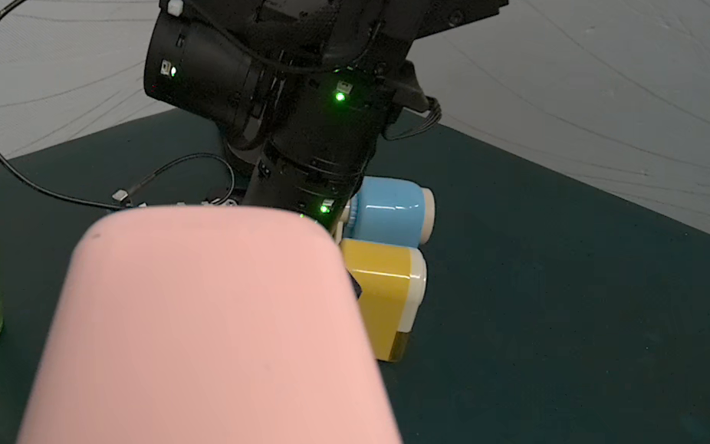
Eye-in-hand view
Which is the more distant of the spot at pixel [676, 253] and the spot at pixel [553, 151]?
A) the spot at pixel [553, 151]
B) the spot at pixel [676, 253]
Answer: A)
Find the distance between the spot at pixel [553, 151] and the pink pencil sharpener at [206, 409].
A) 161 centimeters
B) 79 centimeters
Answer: B)
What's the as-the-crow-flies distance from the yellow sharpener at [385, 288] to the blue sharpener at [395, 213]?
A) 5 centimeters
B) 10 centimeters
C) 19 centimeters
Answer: B)
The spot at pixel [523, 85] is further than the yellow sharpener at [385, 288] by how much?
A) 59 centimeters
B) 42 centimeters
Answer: B)
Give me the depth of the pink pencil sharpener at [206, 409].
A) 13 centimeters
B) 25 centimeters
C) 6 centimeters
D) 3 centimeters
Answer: C)
